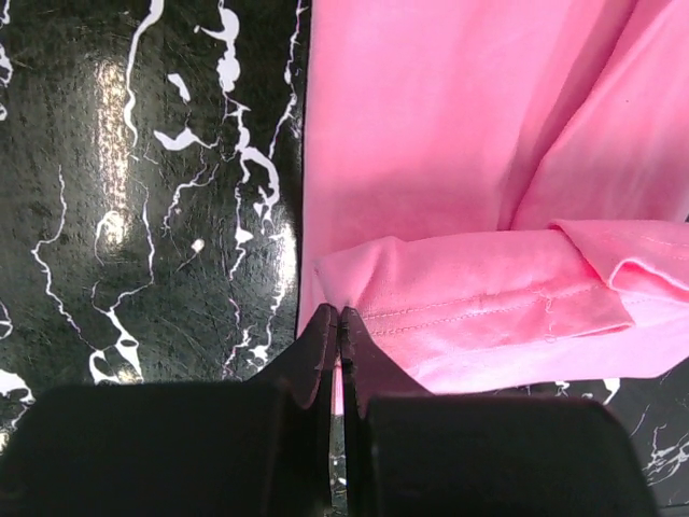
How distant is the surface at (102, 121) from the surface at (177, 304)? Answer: ~8.8 cm
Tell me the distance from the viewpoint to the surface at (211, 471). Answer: ~3.0 cm
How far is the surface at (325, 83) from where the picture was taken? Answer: ~16.9 cm
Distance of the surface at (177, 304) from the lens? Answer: ~20.5 cm
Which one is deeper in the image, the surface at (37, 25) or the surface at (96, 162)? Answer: The surface at (96, 162)
